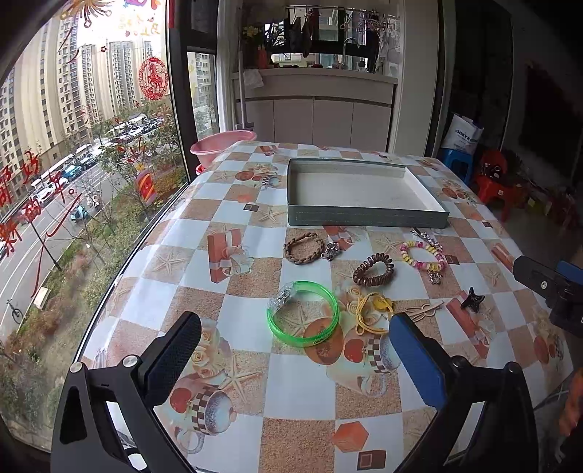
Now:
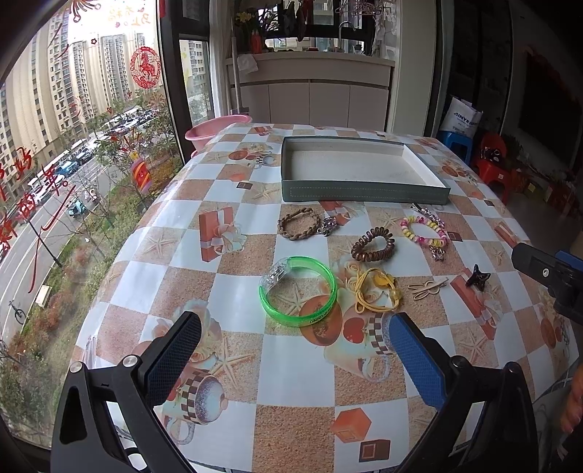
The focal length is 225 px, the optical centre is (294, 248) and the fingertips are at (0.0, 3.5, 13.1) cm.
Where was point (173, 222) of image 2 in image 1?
[182, 241]
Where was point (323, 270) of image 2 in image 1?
[326, 294]
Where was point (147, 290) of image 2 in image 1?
[158, 308]
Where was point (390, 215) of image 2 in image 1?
[390, 240]
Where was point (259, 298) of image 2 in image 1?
[266, 320]
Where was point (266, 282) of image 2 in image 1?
[273, 305]
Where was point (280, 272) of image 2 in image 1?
[286, 295]
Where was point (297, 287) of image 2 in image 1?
[302, 310]
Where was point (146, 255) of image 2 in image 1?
[156, 273]
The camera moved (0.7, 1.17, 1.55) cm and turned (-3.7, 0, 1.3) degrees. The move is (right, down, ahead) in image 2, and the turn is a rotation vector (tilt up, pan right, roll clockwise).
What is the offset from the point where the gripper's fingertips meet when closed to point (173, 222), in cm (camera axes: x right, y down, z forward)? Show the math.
Match in image 1: (182, 241)
Lens distortion: too large to triangulate
Depth: about 29.1 cm
Right of the camera: about -17.4 cm
Down from the camera: about -3.8 cm
Offset = (right, down, depth) - fingertips = (-17.4, -3.8, 29.1) - (0.0, 3.5, 13.1) = (-17.4, -7.3, 16.0) cm
Between the fingers? no
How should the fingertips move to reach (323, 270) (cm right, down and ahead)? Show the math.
Match in image 1: (326, 294)
Lens distortion: small
With the camera's turn undone = (326, 294) rotated by (3.7, 0, -1.3) degrees = (327, 278)
Parallax in y = 278 - 270 = 8 px, too small to triangulate
Depth: about 22.7 cm
Right of the camera = (x - centre x) * depth / focal length = (323 - 294) * 22.7 / 225 = 2.9 cm
Down from the camera = (y - centre y) * depth / focal length = (270 - 248) * 22.7 / 225 = 2.2 cm
Offset = (right, down, depth) - fingertips = (2.9, 2.2, 22.7) - (0.0, 3.5, 13.1) = (2.9, -1.3, 9.6) cm
Between the fingers? no
